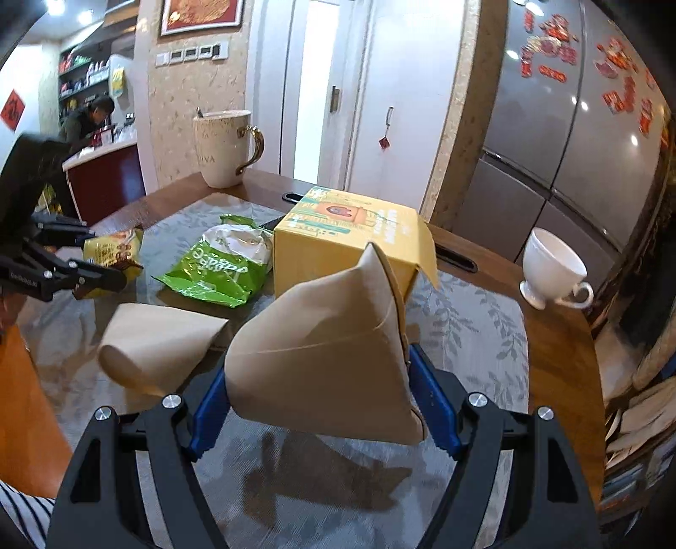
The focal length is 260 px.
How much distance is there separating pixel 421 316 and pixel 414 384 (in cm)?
10.8

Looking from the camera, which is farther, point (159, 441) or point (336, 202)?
point (336, 202)

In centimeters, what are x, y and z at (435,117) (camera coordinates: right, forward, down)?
(56.1, 105.5, -86.7)

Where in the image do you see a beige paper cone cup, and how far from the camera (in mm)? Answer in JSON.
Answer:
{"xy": [321, 355], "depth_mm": 81}

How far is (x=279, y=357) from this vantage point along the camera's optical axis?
0.08m

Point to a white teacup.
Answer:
[553,270]

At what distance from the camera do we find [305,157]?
185.6 centimetres

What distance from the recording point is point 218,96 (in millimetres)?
1174

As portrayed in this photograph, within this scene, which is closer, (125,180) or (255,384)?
(255,384)

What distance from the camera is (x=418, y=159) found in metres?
1.25

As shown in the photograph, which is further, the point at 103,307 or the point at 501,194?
the point at 501,194

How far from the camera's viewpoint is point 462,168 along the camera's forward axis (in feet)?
3.54

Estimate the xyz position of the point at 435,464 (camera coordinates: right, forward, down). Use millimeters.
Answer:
(62, 114, 102)

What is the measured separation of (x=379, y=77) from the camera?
1.25 meters

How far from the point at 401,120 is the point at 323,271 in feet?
5.00

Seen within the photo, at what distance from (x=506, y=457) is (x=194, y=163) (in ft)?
6.07

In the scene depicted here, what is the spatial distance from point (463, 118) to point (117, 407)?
1378 mm

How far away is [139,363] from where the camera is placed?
98 mm

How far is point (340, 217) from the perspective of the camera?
0.15m
